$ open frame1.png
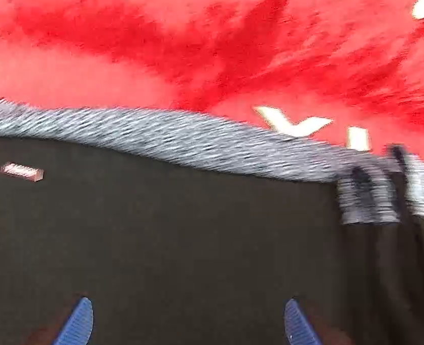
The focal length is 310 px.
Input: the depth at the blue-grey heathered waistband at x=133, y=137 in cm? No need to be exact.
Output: 18 centimeters
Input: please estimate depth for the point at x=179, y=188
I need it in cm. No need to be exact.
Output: 17 centimeters
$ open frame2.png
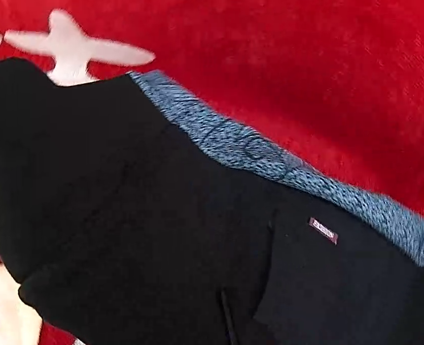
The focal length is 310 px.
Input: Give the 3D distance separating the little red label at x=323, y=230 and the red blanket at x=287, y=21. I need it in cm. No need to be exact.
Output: 15 centimeters
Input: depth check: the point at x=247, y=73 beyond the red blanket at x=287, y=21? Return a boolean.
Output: true
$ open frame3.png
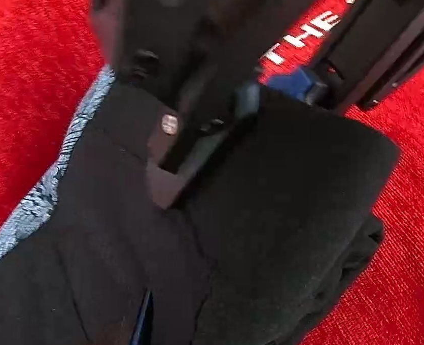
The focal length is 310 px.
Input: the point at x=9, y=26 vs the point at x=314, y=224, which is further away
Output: the point at x=9, y=26
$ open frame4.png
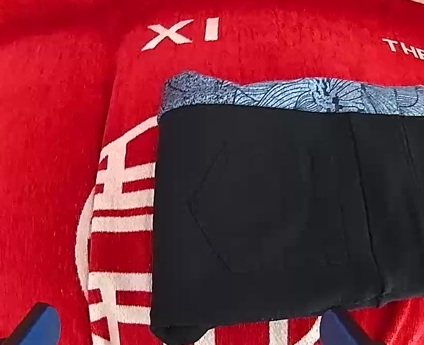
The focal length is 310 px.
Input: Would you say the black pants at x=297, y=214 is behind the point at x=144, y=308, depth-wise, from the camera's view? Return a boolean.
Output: false
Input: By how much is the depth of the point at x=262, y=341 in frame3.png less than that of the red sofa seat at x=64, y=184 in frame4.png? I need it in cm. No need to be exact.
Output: 26 centimeters
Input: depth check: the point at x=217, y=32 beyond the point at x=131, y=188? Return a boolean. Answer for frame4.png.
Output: true
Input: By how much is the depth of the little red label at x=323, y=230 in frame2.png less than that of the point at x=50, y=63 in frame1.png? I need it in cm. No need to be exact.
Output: 5 centimeters
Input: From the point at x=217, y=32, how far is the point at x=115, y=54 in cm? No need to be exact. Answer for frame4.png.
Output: 15 centimeters
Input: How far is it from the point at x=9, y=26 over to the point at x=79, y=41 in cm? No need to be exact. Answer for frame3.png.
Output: 6 centimeters
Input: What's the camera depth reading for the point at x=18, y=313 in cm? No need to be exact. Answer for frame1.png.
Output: 11 centimeters
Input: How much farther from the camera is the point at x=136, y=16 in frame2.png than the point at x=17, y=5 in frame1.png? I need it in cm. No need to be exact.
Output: 6 centimeters
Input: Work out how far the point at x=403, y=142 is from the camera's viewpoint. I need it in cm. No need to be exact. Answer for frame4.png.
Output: 26 centimeters
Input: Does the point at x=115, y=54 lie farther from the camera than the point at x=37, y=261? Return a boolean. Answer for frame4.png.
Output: true
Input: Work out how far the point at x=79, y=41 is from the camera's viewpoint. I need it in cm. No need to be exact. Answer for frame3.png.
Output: 23 centimeters
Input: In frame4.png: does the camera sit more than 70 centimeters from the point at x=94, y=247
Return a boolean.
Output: false
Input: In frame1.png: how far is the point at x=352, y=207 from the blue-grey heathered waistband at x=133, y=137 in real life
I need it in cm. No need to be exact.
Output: 14 centimeters
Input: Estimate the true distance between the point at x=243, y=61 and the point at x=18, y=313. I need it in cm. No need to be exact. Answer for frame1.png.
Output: 23 centimeters
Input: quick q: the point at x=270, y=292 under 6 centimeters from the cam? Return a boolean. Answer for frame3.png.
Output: false
